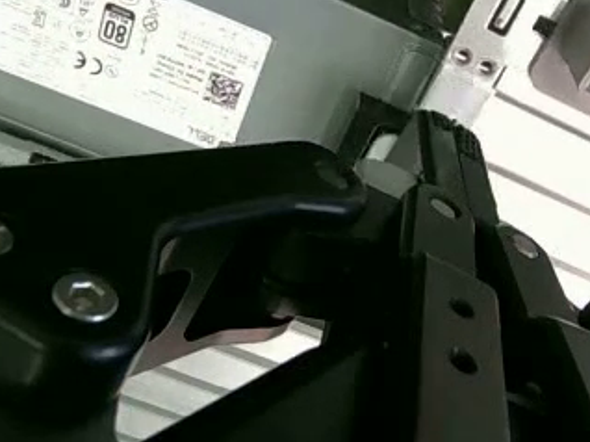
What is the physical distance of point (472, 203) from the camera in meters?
0.129

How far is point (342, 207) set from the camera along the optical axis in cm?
11.0

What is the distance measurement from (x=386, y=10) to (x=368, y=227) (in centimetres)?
11.4

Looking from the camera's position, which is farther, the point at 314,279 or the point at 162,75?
the point at 162,75

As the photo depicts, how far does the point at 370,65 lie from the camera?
0.209 meters

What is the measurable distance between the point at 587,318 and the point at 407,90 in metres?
0.112

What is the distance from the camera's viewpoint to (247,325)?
0.110m

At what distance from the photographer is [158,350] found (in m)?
0.098

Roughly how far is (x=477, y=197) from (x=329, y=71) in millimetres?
92

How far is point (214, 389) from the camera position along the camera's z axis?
20.36 inches

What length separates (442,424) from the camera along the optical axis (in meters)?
0.072

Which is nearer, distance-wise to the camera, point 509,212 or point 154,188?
point 154,188

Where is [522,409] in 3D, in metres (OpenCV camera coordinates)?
(0.029, 0.024, 0.091)

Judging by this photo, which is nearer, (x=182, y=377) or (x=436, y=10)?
(x=436, y=10)

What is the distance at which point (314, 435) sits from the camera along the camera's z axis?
76 millimetres

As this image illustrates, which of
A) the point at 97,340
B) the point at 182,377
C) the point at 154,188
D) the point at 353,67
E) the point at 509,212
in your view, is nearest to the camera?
the point at 97,340

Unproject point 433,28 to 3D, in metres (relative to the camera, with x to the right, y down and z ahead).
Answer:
(0.040, -0.056, 0.211)

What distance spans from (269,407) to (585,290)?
40.0 centimetres

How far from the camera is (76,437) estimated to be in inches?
3.00

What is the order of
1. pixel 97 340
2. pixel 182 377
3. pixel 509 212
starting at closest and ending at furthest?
pixel 97 340, pixel 509 212, pixel 182 377

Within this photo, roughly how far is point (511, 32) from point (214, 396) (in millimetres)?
393

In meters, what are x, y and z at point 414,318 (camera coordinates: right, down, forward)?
(0.014, 0.012, 0.086)
